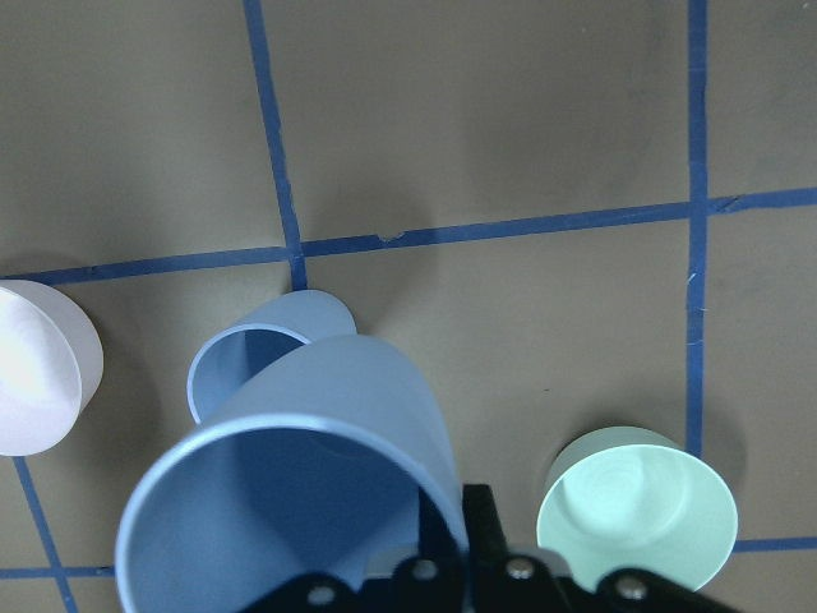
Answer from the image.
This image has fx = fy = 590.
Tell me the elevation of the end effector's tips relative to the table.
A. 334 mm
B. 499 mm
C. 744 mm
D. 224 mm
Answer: D.
